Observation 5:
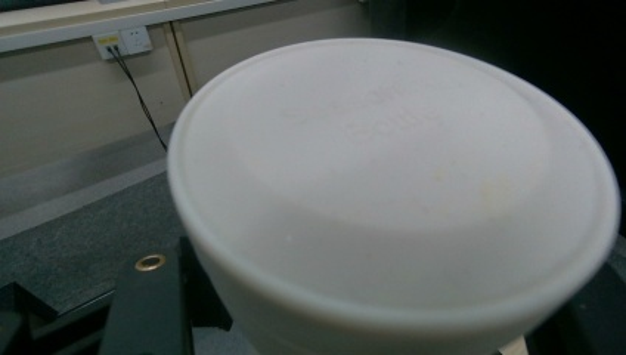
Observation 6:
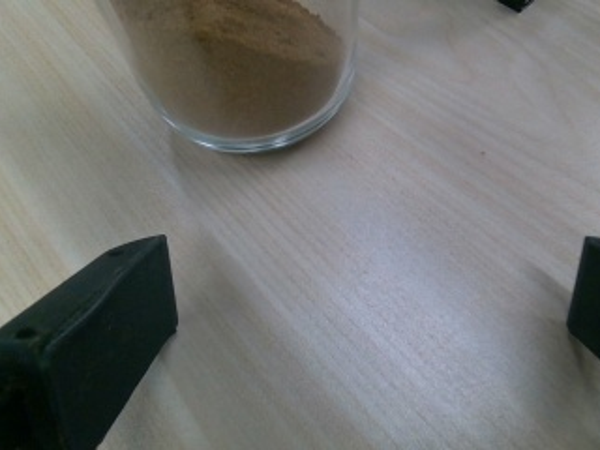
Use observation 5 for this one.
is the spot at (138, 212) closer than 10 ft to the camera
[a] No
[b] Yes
b
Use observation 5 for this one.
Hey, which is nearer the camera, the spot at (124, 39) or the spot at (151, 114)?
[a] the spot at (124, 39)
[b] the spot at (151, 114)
a
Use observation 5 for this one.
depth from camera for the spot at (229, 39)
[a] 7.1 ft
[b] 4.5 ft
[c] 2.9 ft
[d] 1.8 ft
b
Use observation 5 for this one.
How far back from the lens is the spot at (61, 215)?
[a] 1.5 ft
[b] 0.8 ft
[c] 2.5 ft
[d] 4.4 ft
d
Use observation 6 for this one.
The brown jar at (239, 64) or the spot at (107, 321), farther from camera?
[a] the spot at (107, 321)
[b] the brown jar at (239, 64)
b
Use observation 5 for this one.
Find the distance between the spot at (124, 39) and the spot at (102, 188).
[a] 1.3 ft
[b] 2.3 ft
b
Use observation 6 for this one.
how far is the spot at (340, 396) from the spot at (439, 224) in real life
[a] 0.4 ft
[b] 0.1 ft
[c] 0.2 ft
c
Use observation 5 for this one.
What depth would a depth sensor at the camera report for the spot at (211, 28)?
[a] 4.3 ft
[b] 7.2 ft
a
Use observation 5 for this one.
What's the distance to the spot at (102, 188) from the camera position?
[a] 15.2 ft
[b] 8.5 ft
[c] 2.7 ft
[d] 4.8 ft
d
